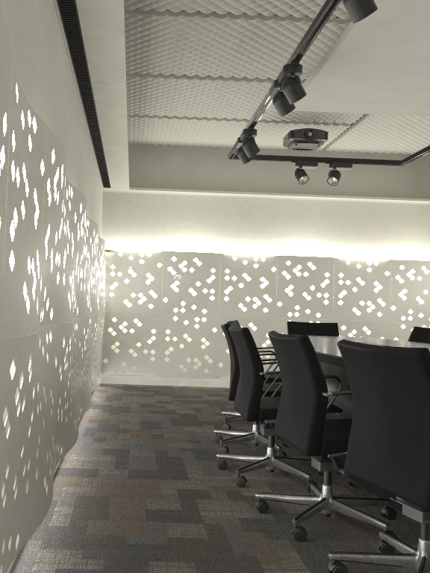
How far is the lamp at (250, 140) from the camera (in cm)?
453.7
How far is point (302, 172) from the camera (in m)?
5.346
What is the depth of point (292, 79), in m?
3.268
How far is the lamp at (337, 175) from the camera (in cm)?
542.3
